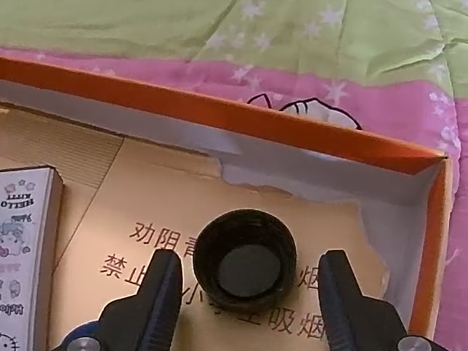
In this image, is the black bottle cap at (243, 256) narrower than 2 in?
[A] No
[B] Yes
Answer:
B
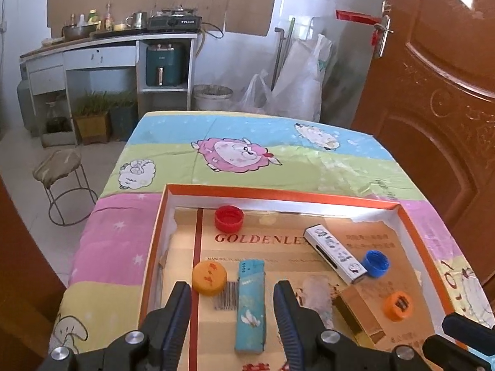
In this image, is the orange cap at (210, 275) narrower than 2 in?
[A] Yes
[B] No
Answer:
A
